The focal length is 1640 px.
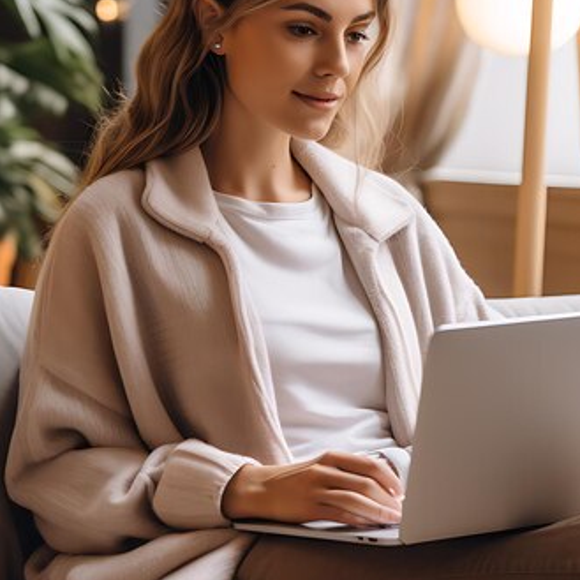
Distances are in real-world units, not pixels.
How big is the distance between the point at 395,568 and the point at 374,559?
25 millimetres

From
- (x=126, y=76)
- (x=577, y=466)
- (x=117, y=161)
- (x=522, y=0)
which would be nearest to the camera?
(x=577, y=466)

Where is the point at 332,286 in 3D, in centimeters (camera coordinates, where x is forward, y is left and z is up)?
(196, -5, 0)

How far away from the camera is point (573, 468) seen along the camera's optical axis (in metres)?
1.62

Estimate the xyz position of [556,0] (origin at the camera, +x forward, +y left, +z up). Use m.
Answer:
(3.21, -0.52, 0.56)

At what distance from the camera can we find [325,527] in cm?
163

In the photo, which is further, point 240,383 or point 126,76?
point 126,76

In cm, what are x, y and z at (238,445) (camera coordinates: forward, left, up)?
(180, 6, -17)

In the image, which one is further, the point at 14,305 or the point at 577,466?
the point at 14,305

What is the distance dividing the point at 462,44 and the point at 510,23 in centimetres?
58

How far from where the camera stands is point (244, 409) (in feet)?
5.93

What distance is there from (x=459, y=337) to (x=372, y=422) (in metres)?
0.45

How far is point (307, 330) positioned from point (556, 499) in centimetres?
40

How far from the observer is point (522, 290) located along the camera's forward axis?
3212mm

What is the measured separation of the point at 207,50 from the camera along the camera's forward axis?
1.97 meters

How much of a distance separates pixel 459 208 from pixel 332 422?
2244 mm

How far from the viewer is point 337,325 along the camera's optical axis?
1.92 metres

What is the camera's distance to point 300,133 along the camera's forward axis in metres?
1.93

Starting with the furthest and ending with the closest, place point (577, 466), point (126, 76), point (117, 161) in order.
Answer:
point (126, 76) > point (117, 161) > point (577, 466)

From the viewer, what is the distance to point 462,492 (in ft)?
5.05

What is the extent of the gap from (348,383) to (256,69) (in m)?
0.38

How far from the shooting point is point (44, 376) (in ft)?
5.89

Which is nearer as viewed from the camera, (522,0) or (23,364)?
(23,364)
